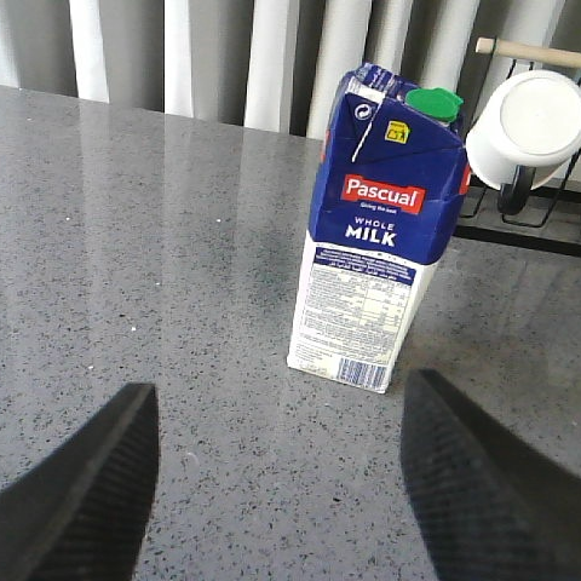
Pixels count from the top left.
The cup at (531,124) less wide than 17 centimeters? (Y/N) Y
